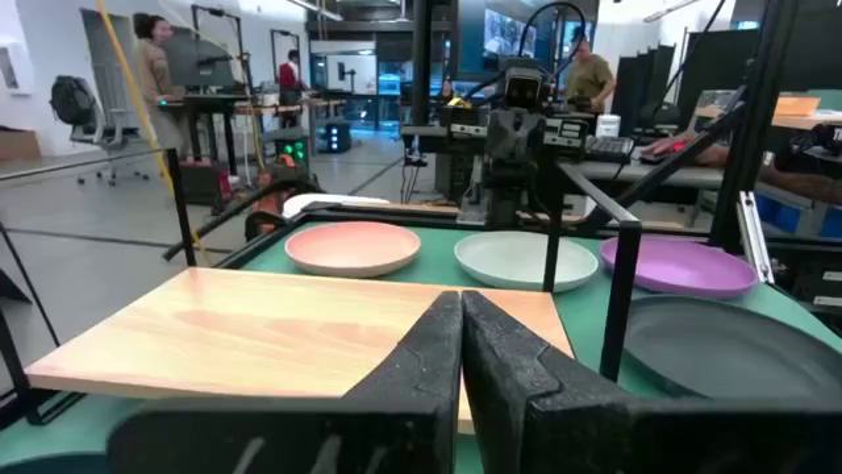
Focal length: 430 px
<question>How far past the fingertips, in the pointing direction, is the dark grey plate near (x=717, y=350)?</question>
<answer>roughly 24.9 centimeters</answer>
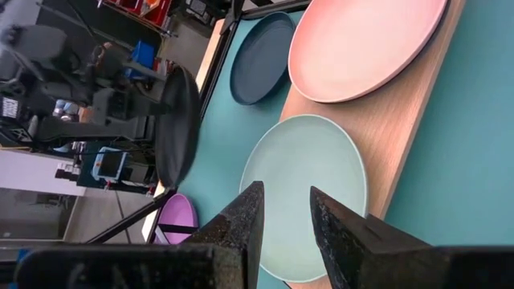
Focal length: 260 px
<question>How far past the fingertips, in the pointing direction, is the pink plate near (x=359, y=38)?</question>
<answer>roughly 26.8 centimeters</answer>
